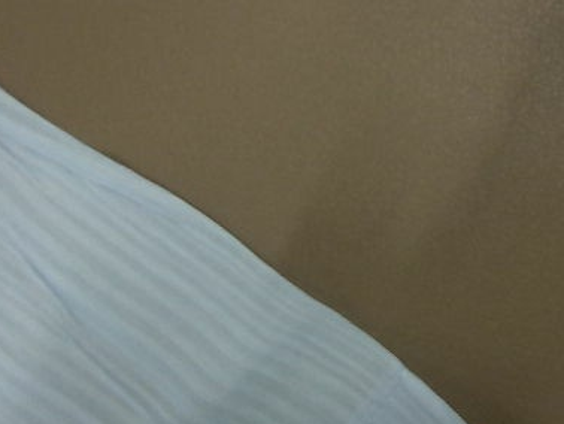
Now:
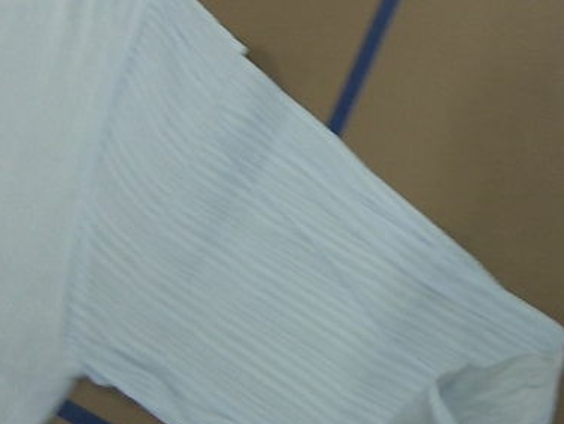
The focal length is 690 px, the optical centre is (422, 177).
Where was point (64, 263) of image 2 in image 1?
out of view
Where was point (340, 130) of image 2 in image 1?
out of view
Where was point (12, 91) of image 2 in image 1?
out of view
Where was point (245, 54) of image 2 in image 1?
out of view
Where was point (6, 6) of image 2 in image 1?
out of view
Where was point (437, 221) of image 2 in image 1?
out of view
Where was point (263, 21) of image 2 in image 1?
out of view
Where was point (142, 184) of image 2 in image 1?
out of view
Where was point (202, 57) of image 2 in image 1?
out of view
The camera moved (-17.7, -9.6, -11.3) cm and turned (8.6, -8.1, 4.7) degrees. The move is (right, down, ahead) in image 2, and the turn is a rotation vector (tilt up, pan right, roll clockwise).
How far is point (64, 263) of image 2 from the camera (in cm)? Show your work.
Same point in image 1: out of view, so can't triangulate
Depth by eye ≈ 36.6 cm
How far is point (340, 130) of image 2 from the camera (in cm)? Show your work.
Same point in image 1: out of view, so can't triangulate
Depth by eye ≈ 35.7 cm
